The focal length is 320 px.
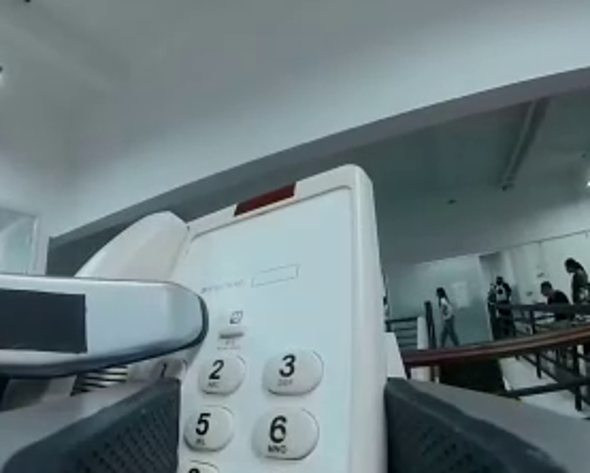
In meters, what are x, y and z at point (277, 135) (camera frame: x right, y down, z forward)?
(-0.105, -0.637, 1.959)

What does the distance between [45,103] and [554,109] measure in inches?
256.50

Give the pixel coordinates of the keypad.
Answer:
(235, 463)

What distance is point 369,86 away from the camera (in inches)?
68.84

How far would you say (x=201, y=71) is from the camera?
246.5 cm

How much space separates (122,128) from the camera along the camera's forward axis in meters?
2.853

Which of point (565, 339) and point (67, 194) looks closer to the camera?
point (565, 339)

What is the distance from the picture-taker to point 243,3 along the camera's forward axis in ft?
7.741

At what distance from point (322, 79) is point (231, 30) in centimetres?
112.4

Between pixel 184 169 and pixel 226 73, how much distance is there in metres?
0.836

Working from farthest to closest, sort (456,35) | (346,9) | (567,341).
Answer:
(346,9), (456,35), (567,341)

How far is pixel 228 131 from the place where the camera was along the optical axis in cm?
216.7

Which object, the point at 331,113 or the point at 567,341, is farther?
the point at 331,113

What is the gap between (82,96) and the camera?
9.903ft

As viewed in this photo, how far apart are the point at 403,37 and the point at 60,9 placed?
290.0cm

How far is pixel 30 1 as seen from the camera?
1.883 m

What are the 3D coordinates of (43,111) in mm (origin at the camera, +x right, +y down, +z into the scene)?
(-2942, -1447, 3004)

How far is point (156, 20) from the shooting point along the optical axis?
2466mm
